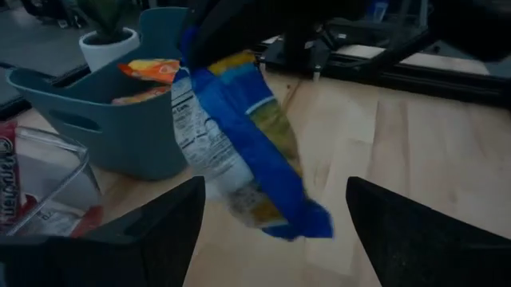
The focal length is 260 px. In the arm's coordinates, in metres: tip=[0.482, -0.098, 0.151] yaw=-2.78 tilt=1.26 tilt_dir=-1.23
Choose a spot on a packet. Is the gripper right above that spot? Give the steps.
Packet: pixel (239, 151)
Spot straight below the gripper: (281, 190)
Gap right in the picture ≈ -0.018 m
Gap up in the picture ≈ 0.001 m
Picture right, in the arm's axes = (cos(yaw), sin(yaw)) = (cos(-2.78), sin(-2.78)) = (-0.935, -0.354)
Picture up, in the arm's axes = (-sin(yaw), cos(yaw)) = (0.354, -0.935)
Move = gap right · picture right + gap up · picture up = -0.018 · (-0.935, -0.354) + 0.001 · (0.354, -0.935) = (0.017, 0.005) m
Goal = tip + move = (0.482, -0.098) + (0.017, 0.005) = (0.499, -0.093) m
Length of the move = √(0.017² + 0.005²) = 0.018 m
Lined up (within 0.02 m)? 0.018 < 0.02, so yes
